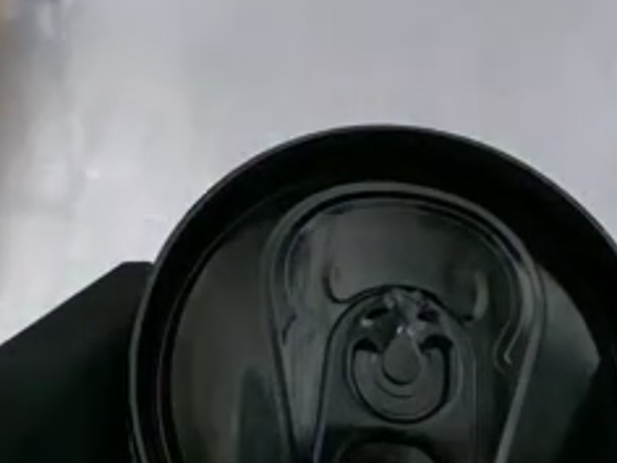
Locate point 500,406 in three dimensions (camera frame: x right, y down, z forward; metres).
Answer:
(0.018, 0.017, 0.084)

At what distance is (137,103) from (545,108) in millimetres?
153

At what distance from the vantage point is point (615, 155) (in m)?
0.32

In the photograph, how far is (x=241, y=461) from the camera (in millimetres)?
83

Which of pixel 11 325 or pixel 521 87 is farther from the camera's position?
pixel 521 87

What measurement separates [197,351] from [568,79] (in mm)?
280

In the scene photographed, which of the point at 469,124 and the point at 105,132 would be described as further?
the point at 469,124

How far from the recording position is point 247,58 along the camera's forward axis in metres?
0.31

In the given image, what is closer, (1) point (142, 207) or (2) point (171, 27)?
(1) point (142, 207)

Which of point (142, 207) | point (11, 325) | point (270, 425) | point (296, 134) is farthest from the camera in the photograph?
point (296, 134)

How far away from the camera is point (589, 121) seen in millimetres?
323

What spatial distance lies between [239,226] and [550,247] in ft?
0.11

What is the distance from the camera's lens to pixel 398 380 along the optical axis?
85 mm

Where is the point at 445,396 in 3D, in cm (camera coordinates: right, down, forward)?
(1.3, 1.6, 8.5)

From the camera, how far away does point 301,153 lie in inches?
3.63

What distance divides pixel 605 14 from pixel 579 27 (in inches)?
0.66

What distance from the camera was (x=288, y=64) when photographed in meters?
0.31

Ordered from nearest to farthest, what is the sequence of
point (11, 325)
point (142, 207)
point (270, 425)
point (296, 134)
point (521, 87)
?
1. point (270, 425)
2. point (11, 325)
3. point (142, 207)
4. point (296, 134)
5. point (521, 87)

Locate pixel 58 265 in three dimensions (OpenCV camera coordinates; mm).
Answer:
(-75, 10, 253)

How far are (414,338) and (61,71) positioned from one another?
0.23 meters

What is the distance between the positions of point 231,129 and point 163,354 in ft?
0.69

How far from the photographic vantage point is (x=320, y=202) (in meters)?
0.09

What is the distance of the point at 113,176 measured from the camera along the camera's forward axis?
27.1 centimetres
